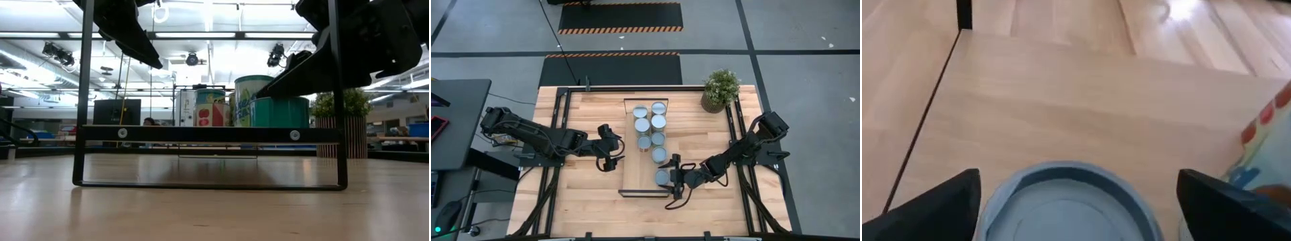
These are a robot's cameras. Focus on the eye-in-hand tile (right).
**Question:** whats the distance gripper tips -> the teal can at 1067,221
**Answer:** 18 millimeters

